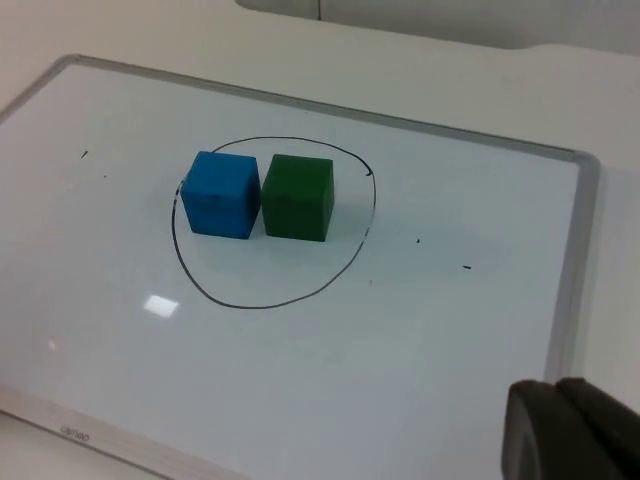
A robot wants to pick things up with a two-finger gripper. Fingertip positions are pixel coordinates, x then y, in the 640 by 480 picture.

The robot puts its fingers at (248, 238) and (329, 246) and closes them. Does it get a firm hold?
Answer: No

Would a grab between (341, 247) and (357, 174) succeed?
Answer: No

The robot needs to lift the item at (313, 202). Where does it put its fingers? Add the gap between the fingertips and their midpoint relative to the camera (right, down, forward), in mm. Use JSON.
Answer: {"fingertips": [[258, 208], [336, 215]], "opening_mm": 64, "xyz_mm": [-18, -37, 499]}

